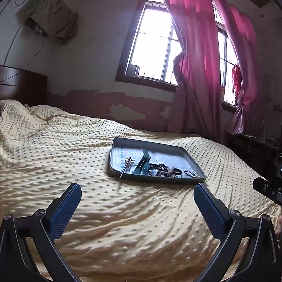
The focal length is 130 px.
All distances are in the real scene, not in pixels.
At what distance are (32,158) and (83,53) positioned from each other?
4.732ft

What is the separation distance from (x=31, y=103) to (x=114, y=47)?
108.5 centimetres

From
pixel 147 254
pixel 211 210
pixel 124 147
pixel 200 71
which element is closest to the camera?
pixel 211 210

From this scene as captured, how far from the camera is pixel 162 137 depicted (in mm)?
1139

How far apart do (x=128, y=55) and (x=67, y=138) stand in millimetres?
1184

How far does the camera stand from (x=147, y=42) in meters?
1.289

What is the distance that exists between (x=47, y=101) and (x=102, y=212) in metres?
1.657

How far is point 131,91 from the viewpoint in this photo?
1.320 m

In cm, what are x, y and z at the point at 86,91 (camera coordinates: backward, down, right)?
(-130.8, -54.3, -59.3)

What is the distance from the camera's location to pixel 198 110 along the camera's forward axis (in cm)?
128.3

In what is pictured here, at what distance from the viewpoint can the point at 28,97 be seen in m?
0.943

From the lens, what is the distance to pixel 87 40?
115.4 centimetres

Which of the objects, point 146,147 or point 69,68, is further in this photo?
point 69,68

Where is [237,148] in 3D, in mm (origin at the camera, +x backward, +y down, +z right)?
(-1196, 66, 1072)

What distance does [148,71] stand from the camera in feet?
4.563

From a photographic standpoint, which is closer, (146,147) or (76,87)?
(146,147)

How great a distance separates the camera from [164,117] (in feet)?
4.515
